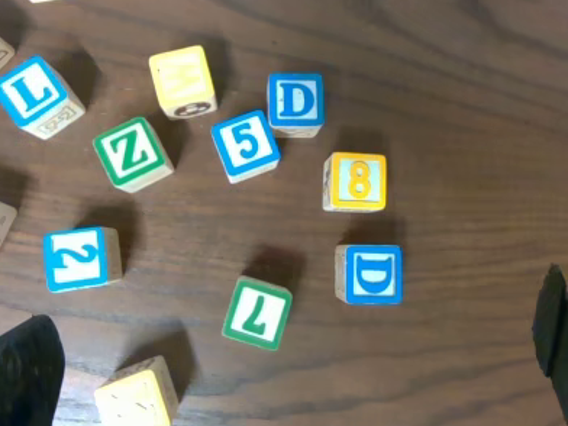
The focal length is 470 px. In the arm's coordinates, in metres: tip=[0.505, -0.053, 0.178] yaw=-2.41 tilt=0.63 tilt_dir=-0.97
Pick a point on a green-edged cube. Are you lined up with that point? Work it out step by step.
Green-edged cube: pixel (261, 300)
Where the gripper would land if it went straight down: (259, 296)
Offset right in the picture ≈ 0.001 m
Offset up in the picture ≈ -0.002 m
Picture right, in the arm's axes = (cos(yaw), sin(yaw)) = (cos(-2.41), sin(-2.41)) = (-0.744, -0.668)
Picture up, in the arm's axes = (-sin(yaw), cos(yaw)) = (0.668, -0.744)
Move = offset right × picture right + offset up × picture up = 0.001 × (-0.744, -0.668) + (-0.002) × (0.668, -0.744) = (-0.002, 0.001) m
New position = tip + move = (0.505, -0.053) + (-0.002, 0.001) = (0.503, -0.052) m
Length of the move = √((-0.002)² + 0.001²) = 0.002 m
Lined up (within 0.02 m)? 0.002 < 0.02, so yes
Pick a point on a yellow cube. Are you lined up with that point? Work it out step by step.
Yellow cube: pixel (181, 76)
Where the gripper would land if it went straight down: (259, 296)
Offset right in the picture ≈ -0.046 m
Offset up in the picture ≈ 0.118 m
Picture right, in the arm's axes = (cos(yaw), sin(yaw)) = (cos(-2.41), sin(-2.41)) = (-0.744, -0.668)
Picture up, in the arm's axes = (-sin(yaw), cos(yaw)) = (0.668, -0.744)
Move = offset right × picture right + offset up × picture up = -0.046 × (-0.744, -0.668) + 0.118 × (0.668, -0.744) = (0.113, -0.057) m
New position = tip + move = (0.505, -0.053) + (0.113, -0.057) = (0.618, -0.110) m
Length of the move = √(0.113² + (-0.057)²) = 0.127 m
Lined up (within 0.02 m)? 0.127 ≥ 0.02, so no
